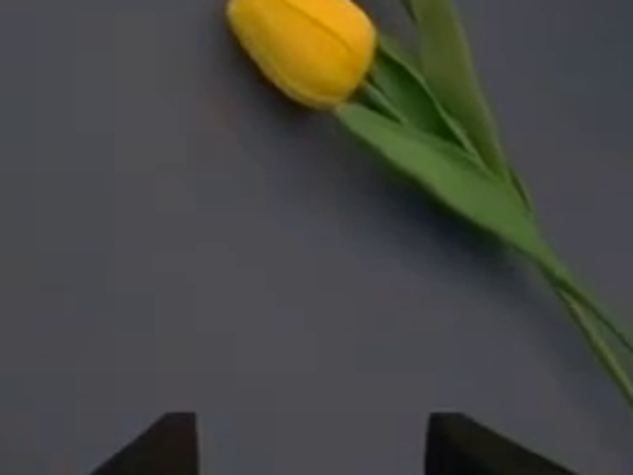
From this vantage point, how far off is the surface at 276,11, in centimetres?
About 24.4cm.
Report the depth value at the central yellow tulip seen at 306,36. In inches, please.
About 9.6in.
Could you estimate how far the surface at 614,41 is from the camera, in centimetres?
About 38.7cm.
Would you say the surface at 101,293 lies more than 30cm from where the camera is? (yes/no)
No.
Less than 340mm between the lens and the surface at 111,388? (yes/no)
Yes.
